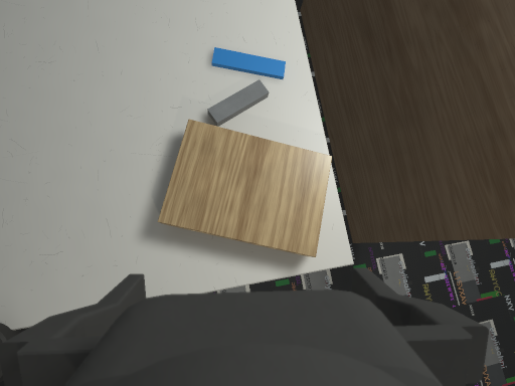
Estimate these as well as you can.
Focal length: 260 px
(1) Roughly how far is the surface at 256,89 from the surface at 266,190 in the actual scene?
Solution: ~7.8 inches
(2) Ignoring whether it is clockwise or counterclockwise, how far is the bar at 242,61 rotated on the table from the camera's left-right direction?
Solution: ~7 deg
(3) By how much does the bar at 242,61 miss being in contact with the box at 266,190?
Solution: ~5.4 inches
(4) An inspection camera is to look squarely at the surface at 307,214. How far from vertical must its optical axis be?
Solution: ~0 deg
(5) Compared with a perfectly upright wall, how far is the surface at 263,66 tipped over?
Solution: ~89 deg
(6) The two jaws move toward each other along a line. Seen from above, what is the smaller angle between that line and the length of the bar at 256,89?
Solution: ~34 deg
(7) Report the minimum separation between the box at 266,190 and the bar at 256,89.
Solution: ~0.7 inches
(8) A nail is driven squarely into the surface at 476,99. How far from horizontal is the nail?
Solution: ~0 deg
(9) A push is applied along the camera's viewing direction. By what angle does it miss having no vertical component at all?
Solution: ~76 deg
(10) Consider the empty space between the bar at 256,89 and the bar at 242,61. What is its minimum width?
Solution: ~0.9 inches
